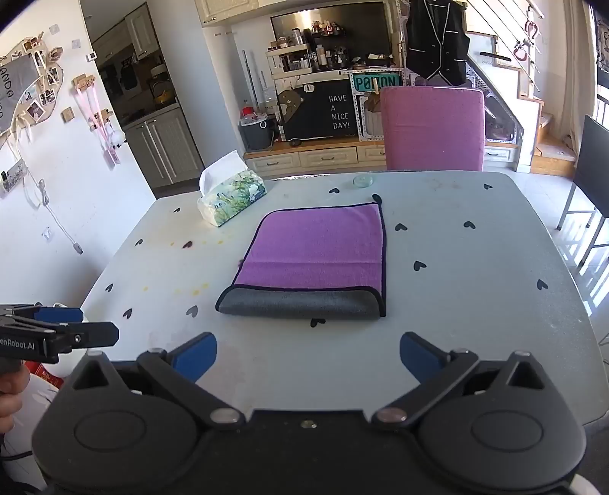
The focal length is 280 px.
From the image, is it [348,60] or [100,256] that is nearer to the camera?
[100,256]

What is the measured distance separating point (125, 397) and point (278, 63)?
236.5 centimetres

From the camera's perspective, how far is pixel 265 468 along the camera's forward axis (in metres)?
0.041

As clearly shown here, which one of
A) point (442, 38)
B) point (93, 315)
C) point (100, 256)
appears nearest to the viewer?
point (93, 315)

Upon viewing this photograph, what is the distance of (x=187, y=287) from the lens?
56.5cm

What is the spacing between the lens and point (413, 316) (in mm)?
422

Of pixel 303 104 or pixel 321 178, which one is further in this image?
pixel 303 104

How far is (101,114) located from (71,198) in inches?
16.77

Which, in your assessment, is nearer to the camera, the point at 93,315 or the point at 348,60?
the point at 93,315

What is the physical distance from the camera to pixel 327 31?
4.996 ft

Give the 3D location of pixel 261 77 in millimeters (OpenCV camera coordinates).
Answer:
(-451, -1706, 2169)

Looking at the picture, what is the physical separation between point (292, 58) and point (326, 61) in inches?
10.54

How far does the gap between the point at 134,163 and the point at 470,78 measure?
222.7 cm

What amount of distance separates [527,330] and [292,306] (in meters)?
0.398

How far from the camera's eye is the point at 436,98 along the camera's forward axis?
4.913 feet

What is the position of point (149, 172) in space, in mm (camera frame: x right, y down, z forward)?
(-1696, -962, 2536)

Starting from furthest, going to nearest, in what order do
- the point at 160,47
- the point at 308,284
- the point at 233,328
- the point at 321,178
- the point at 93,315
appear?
the point at 160,47, the point at 321,178, the point at 93,315, the point at 308,284, the point at 233,328

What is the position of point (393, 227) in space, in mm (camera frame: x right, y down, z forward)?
(175, -77, 576)

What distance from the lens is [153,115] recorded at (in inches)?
80.64

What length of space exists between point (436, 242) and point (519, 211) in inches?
10.48

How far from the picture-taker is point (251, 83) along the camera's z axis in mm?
2186

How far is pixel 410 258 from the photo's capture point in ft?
1.664

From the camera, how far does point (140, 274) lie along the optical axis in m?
0.634
